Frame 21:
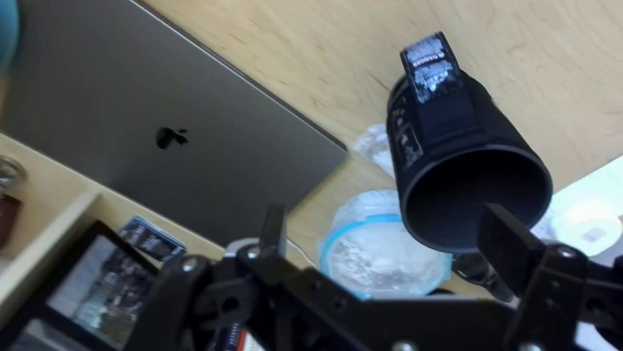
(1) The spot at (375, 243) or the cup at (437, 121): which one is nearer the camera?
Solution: the cup at (437, 121)
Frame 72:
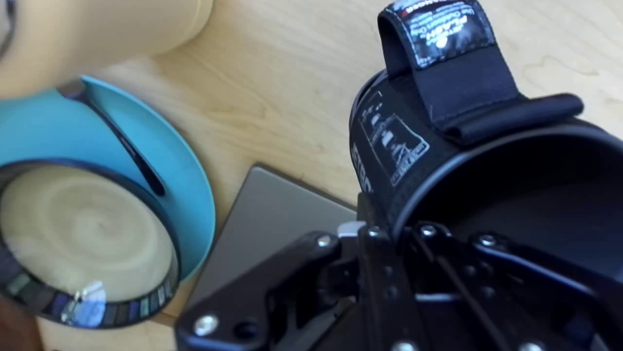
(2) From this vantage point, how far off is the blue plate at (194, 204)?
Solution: approx. 38.2 cm
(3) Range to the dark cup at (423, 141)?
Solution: approx. 13.7 cm
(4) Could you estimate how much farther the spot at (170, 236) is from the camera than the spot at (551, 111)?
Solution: approx. 24.8 cm
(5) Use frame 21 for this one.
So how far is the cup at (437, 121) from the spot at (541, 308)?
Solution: approx. 19.1 cm
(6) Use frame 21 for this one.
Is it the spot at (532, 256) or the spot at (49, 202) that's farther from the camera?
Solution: the spot at (49, 202)
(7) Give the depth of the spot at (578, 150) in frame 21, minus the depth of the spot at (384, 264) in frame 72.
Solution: 32.2 cm
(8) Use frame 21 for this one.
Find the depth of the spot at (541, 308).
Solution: approx. 8.3 cm
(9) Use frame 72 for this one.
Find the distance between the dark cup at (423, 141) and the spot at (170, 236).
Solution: approx. 30.8 cm
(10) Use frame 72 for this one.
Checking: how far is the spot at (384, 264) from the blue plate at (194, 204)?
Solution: approx. 31.7 cm
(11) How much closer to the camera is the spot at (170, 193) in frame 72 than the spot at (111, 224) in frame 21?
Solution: 14.6 cm
